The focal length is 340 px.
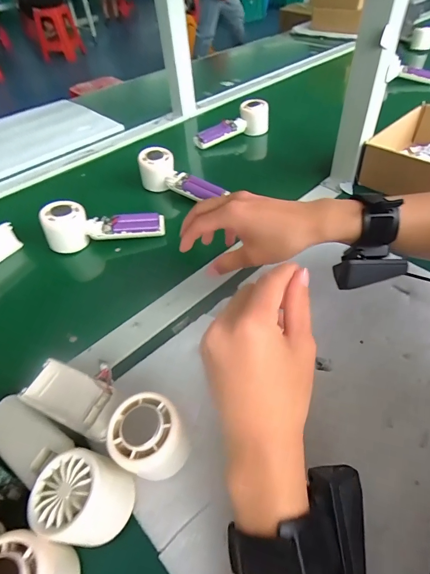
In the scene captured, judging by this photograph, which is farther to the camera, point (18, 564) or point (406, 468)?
point (406, 468)

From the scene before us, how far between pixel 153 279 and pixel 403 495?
0.509 metres

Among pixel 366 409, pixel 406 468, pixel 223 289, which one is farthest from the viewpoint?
pixel 223 289

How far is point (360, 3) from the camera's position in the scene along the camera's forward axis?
1.145m

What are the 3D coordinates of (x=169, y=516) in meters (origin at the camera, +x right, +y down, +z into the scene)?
(-0.035, 0.178, 0.270)

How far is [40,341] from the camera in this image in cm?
62.0

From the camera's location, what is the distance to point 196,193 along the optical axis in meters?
0.560

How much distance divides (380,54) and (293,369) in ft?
1.478

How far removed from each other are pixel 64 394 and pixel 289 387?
22.5cm

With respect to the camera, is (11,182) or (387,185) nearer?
(387,185)

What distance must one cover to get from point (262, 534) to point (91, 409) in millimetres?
183

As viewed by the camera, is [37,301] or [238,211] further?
[37,301]

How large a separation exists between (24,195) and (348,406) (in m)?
0.640

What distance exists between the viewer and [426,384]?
0.320 m

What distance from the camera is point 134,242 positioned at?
521 mm

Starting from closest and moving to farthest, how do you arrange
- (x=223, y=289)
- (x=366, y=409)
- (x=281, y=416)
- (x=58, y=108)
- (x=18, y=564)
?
(x=281, y=416)
(x=18, y=564)
(x=366, y=409)
(x=223, y=289)
(x=58, y=108)

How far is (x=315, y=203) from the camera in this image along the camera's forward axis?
324mm

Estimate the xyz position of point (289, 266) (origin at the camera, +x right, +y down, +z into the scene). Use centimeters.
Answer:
(5.3, -1.4, 24.1)

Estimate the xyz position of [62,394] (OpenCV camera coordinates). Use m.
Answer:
(-0.142, 0.100, 0.325)

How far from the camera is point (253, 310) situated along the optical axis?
20.3cm

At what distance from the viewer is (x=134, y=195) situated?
0.631m

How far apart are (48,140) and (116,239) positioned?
0.418m

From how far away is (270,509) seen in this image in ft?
0.622
